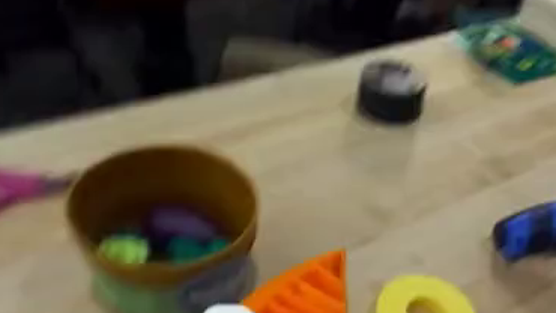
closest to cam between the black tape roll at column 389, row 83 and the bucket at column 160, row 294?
the bucket
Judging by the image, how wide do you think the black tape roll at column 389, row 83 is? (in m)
0.078 m
